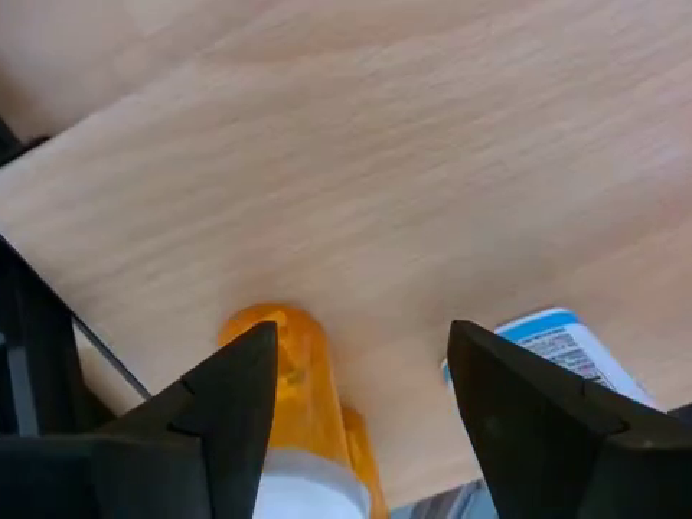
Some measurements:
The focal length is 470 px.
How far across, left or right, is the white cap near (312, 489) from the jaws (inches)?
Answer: 0.4 left
